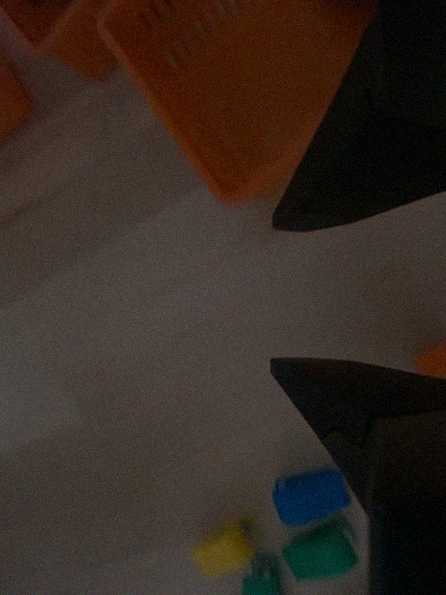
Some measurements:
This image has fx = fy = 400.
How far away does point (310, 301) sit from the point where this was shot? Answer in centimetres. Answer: 22.1
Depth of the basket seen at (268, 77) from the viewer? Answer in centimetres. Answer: 22.9
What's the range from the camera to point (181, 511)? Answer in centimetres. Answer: 23.6
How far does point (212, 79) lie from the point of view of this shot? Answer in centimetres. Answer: 23.7
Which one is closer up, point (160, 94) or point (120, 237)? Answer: point (160, 94)
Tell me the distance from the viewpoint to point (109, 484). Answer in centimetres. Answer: 24.9
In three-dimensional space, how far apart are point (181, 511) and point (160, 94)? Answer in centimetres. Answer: 22.9
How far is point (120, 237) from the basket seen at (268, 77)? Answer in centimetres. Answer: 12.4
